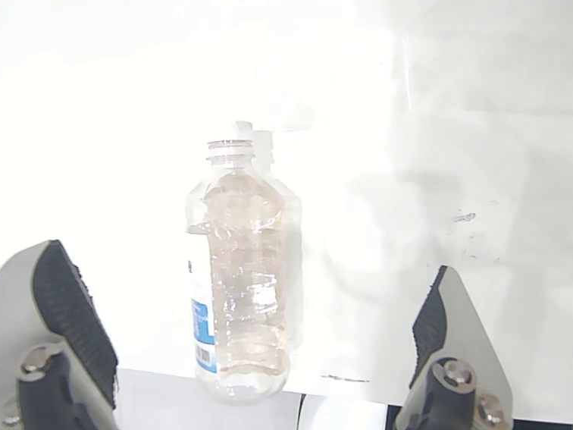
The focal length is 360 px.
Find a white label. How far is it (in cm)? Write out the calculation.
Location: (199, 261)
Endpoints: (197, 234), (206, 376)
Apparent size = √((206 - 197)² + (376 - 234)²) = 142 px
Physical size ≈ 9.3 cm
Depth = focal length × physical size / apparent size = 360 × 9.3 / 142 = 23.6 cm
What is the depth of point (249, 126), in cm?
25.4
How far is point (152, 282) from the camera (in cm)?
29.8
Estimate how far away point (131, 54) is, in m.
0.259
